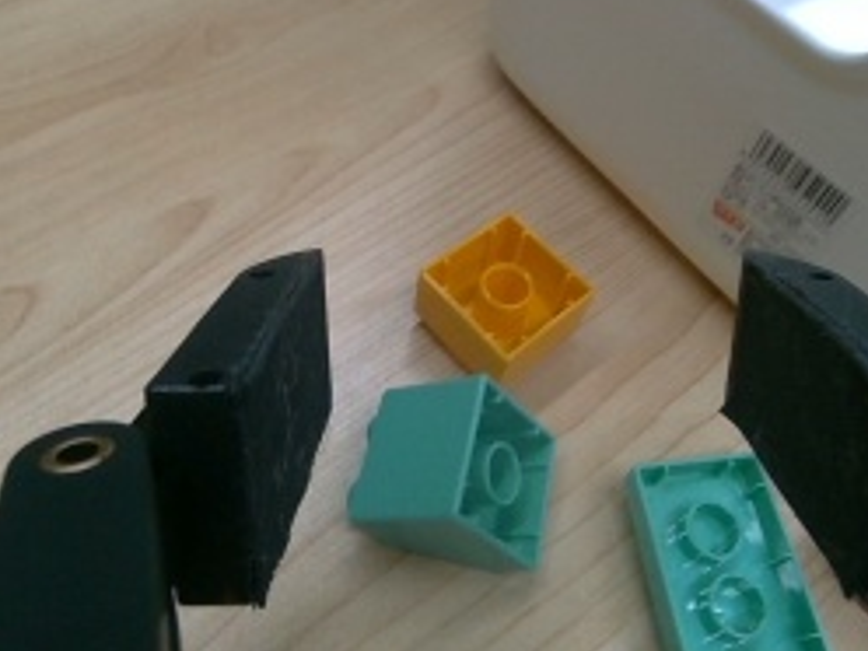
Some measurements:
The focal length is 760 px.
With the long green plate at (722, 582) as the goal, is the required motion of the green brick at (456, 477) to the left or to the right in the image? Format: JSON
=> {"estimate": "right"}
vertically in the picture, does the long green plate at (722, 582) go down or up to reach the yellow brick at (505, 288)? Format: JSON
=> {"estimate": "up"}
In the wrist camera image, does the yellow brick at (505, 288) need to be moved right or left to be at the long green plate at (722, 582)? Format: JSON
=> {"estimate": "right"}
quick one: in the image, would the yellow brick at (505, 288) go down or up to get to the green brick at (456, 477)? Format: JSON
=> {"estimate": "down"}
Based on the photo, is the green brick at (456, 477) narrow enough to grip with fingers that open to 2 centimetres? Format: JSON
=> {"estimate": false}
